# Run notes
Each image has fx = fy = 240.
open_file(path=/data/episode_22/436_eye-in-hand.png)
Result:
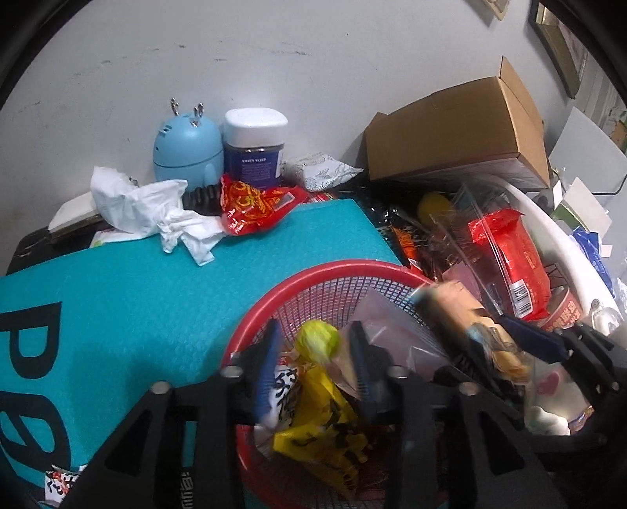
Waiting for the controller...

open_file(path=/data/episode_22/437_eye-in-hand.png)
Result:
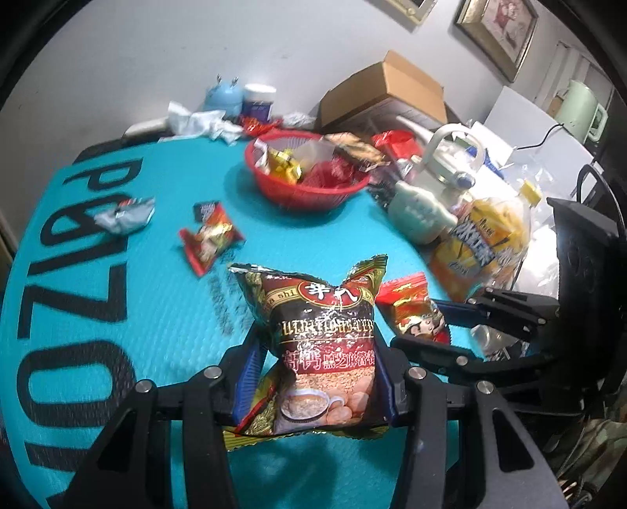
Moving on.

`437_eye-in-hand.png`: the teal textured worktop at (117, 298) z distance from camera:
18cm
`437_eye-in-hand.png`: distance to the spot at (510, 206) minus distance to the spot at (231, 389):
14cm
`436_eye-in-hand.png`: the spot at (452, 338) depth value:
10cm
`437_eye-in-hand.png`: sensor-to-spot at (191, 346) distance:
18cm
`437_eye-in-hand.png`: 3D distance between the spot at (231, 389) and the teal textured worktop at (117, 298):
20cm
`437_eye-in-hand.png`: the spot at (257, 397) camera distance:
9cm
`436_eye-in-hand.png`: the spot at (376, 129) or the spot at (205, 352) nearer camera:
The spot at (205, 352)
